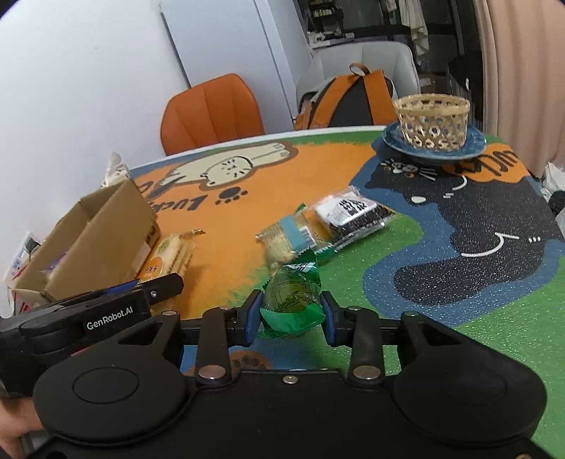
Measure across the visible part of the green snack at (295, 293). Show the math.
True span ≈ 3.0 cm
Opposite edges: (264, 297), (320, 290)
Apparent span = sqrt((320 - 264)^2 + (297 - 290)^2) = 56 px
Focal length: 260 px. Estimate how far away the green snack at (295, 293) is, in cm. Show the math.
Distance from the camera = focal length * true span / apparent span = 260 * 3.0 / 56 = 13.9 cm
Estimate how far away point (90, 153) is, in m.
0.754
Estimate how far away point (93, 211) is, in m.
0.347
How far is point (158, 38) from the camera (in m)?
0.906
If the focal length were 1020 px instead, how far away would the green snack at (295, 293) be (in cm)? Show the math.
Distance from the camera = focal length * true span / apparent span = 1020 * 3.0 / 56 = 54.6 cm
